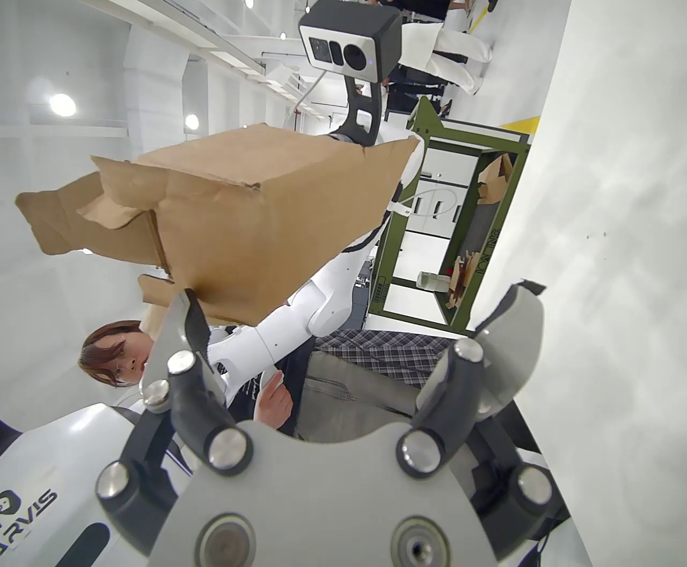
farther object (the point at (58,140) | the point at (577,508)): point at (58,140)
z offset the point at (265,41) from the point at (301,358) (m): 3.171
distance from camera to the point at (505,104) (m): 1.585
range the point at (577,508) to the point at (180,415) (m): 0.381
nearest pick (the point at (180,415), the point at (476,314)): point at (180,415)
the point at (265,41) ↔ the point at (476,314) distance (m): 5.137
